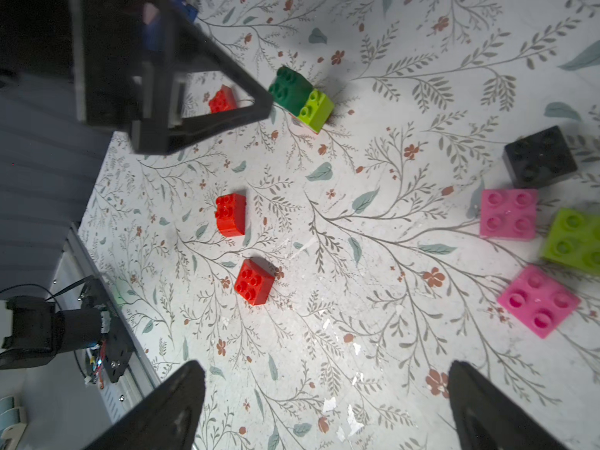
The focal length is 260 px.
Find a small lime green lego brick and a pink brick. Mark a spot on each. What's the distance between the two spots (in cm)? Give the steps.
Small lime green lego brick: pixel (584, 239), depth ≈ 15.8 cm
Pink brick: pixel (538, 301), depth ≈ 16.4 cm
Offset in the image plane ≈ 4.3 cm
Depth offset = 16.4 - 15.8 = 0.6 cm
Distance = sqrt(offset in the image plane^2 + depth offset^2) = sqrt(4.3^2 + 0.6^2) = 4.3 cm
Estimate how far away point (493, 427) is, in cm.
7.1
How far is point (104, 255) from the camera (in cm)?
52.1
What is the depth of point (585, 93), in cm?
18.1
